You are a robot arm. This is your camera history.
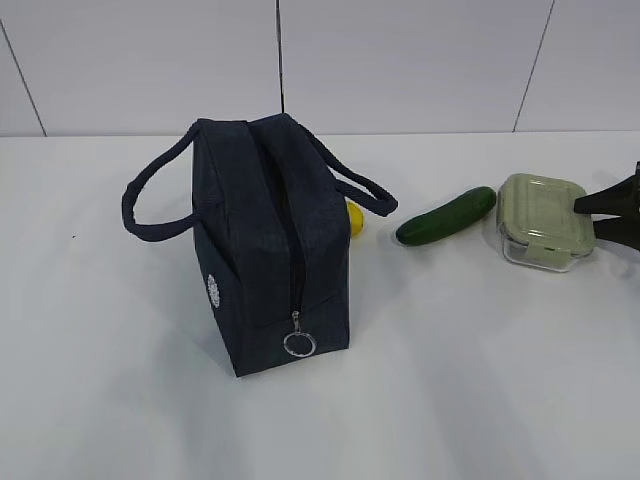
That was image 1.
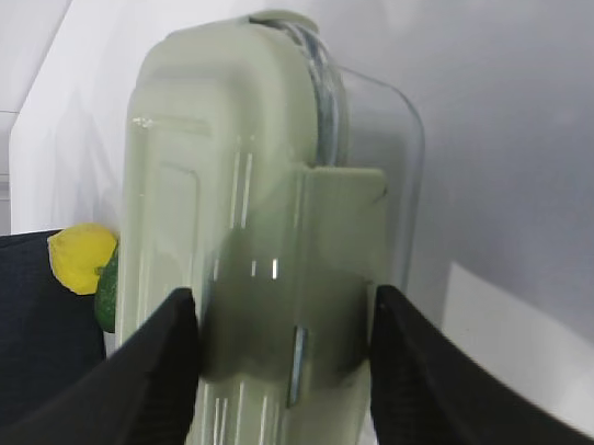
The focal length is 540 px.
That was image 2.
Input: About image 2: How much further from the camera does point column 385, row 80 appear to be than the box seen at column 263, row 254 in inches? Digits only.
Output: 2.5
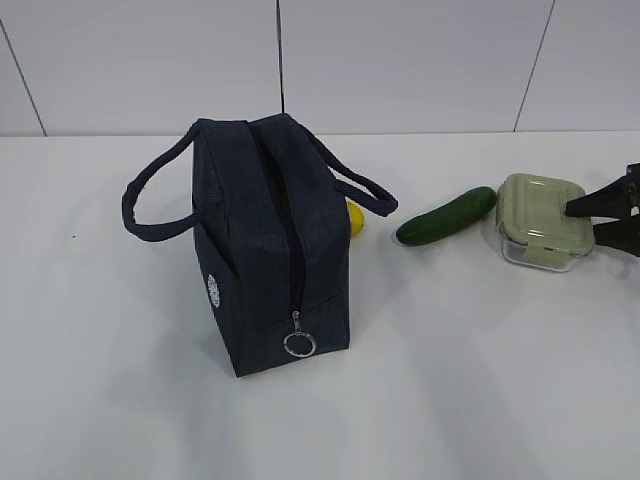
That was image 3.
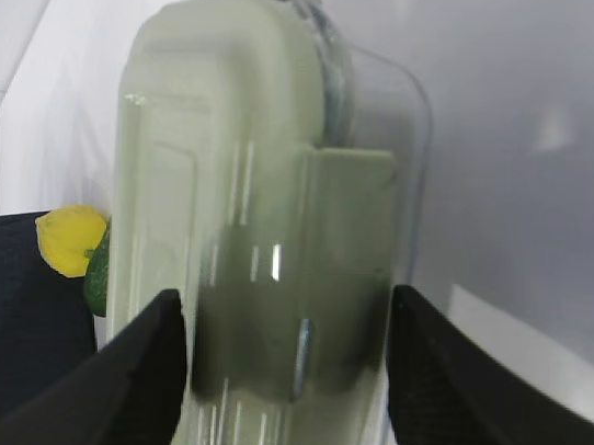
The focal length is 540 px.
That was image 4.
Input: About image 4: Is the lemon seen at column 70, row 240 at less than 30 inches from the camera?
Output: yes
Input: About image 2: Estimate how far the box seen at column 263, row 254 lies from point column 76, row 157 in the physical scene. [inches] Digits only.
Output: 18.4
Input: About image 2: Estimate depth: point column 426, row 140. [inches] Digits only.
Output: 6.0
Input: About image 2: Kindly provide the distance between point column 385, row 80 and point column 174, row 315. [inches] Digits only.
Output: 4.0
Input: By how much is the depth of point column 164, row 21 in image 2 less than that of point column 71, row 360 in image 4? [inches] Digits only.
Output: 3.2
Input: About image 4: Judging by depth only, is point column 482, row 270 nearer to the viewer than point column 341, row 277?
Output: no
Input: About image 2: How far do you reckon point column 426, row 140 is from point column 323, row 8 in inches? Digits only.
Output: 2.8
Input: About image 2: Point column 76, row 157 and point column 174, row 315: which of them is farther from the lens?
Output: point column 76, row 157
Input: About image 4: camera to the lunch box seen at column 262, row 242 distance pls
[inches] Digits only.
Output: 4.0
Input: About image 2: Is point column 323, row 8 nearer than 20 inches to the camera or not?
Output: yes
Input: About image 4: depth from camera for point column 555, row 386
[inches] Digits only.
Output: 4.6
